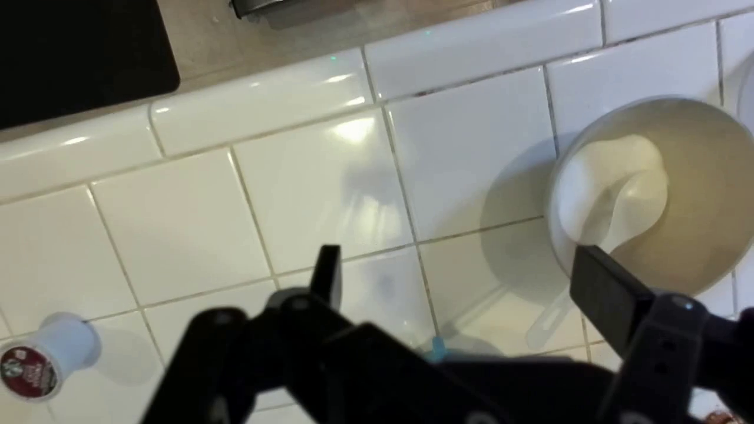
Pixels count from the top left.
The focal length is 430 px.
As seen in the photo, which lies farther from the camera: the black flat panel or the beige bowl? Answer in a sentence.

Depth comparison of the black flat panel and the beige bowl: the farther is the black flat panel.

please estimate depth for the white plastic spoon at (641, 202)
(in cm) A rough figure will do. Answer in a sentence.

The distance from the camera to the white plastic spoon at (641, 202) is 29 cm.

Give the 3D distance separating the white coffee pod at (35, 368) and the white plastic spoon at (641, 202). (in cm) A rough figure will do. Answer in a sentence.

A string stretched from the white coffee pod at (35, 368) to the white plastic spoon at (641, 202) would measure 44 cm.

